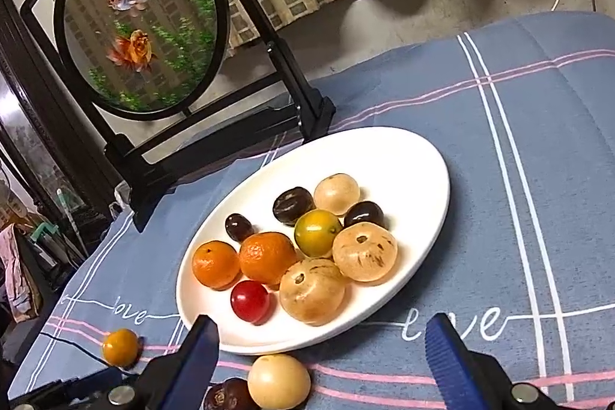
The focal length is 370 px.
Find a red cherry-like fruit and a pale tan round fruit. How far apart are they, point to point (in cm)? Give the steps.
Red cherry-like fruit: at (250, 298), depth ≈ 26.7 cm
Pale tan round fruit: at (280, 385), depth ≈ 20.4 cm
Offset in the image plane ≈ 5.0 cm
Depth offset = 26.7 - 20.4 = 6.3 cm
Straight-line distance = √(offset in the image plane² + depth offset²) = √(5.0² + 6.3²) = 8.0 cm
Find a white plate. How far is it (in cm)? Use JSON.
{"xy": [397, 170], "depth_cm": 32.2}
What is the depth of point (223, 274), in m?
0.316
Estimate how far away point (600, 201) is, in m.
0.194
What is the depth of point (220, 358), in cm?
27.4
